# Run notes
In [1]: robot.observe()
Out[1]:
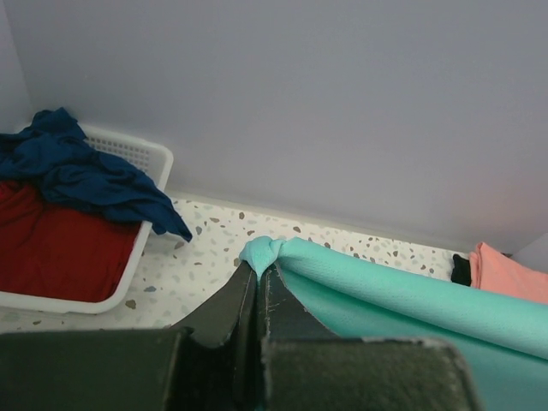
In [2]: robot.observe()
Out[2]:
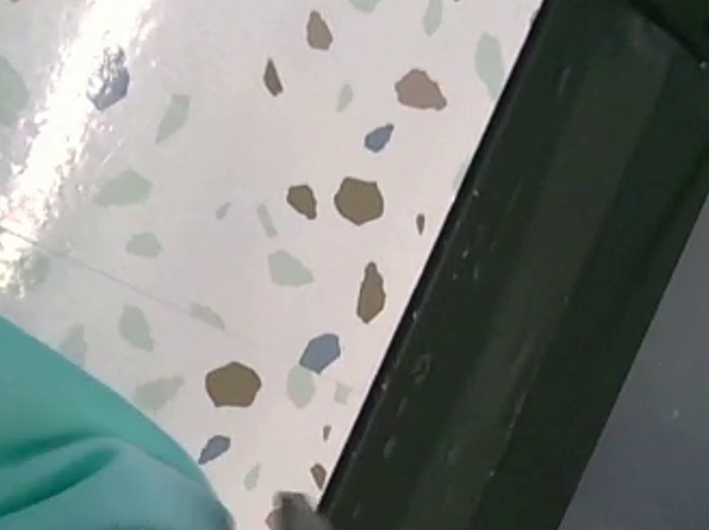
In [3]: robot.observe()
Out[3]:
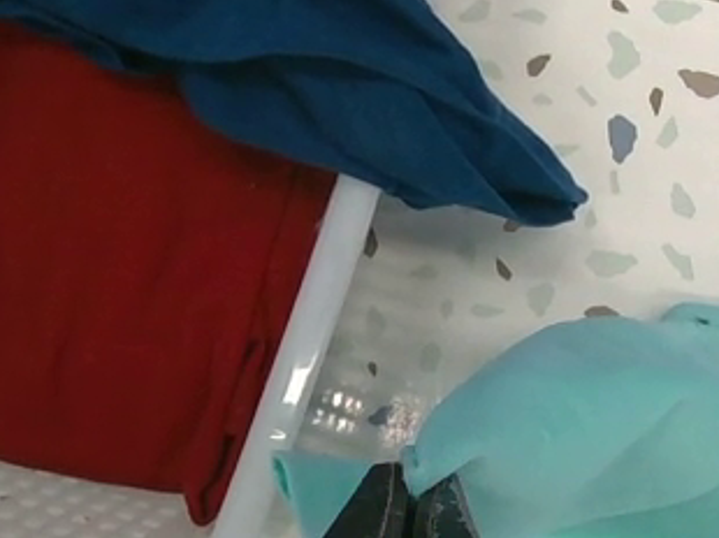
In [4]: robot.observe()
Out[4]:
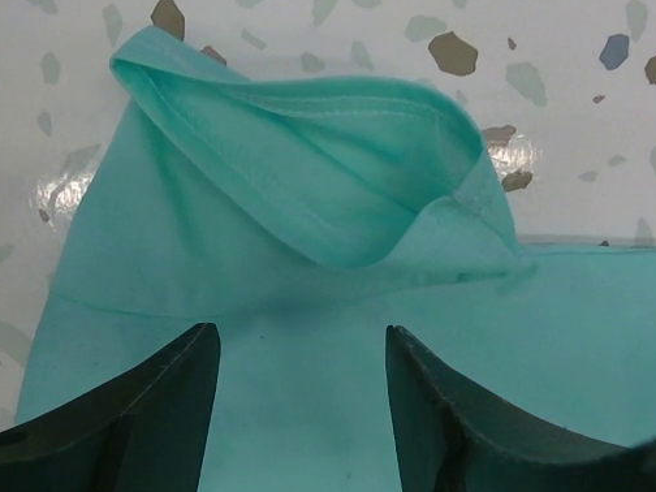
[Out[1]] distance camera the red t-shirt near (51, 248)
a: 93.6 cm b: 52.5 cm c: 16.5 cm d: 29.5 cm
b
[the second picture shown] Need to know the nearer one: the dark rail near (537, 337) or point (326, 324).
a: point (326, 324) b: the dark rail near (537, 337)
a
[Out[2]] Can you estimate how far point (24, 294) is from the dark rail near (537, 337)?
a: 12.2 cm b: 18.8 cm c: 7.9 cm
b
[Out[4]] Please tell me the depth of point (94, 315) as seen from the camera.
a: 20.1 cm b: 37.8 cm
a
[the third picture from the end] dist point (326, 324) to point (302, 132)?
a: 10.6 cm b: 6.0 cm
b
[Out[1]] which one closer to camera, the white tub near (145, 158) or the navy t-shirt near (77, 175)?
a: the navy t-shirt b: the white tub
a
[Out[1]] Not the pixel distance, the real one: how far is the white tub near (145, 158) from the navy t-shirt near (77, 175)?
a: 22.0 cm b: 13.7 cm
b
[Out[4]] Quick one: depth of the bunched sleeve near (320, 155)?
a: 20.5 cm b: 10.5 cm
a
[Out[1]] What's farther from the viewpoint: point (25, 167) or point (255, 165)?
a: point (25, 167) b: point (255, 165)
b
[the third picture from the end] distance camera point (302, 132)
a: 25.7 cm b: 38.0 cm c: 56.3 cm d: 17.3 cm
a
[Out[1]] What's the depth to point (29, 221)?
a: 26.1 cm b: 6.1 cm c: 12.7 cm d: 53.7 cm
d
